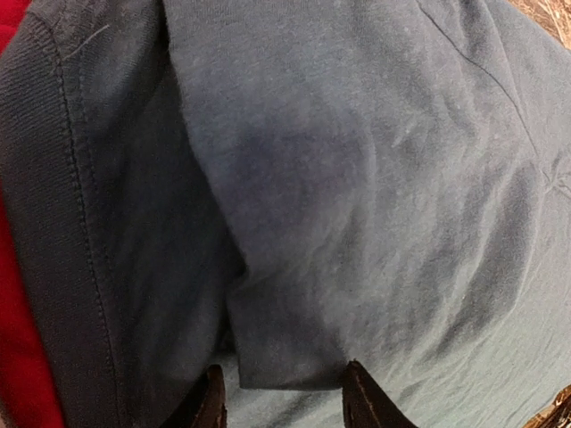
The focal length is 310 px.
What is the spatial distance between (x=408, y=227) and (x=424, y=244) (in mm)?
12

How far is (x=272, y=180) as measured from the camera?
0.260 ft

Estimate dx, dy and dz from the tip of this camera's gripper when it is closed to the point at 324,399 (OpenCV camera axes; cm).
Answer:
(1.8, 2.6, 2.3)

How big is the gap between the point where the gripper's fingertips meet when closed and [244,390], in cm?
2.2

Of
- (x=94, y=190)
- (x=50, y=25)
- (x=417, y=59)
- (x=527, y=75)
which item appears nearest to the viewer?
(x=50, y=25)

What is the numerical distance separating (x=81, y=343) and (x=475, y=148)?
15.8 centimetres

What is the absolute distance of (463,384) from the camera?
0.150 meters

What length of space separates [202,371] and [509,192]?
0.495 feet

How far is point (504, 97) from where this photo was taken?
0.110 m

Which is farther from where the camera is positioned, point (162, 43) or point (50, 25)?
point (162, 43)

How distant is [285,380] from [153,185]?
7.4cm

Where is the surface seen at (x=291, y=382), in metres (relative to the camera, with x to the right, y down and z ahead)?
(0.005, 0.056, 0.093)

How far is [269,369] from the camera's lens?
9.1 centimetres

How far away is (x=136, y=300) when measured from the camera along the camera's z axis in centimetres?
7.9

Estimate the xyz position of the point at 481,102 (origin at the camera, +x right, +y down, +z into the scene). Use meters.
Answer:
(0.087, -0.048, 0.105)

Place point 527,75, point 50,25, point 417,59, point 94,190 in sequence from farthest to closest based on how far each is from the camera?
point 527,75 → point 417,59 → point 94,190 → point 50,25

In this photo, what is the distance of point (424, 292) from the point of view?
4.21 inches

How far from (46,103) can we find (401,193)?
4.19 inches

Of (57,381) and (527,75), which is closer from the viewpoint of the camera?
(57,381)

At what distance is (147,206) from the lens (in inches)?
3.01

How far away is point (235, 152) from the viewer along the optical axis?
77 mm

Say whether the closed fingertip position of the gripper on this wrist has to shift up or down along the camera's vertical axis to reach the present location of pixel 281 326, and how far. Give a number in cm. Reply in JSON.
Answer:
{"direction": "up", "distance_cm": 1.9}

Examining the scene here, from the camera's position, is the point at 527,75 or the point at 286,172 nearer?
the point at 286,172

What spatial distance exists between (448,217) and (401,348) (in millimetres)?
54

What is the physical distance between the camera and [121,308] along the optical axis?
0.252ft

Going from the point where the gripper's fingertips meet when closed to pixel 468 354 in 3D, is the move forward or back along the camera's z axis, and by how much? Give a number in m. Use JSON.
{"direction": "forward", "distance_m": 0.051}

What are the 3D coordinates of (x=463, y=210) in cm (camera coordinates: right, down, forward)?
(7.6, -0.2, 11.0)
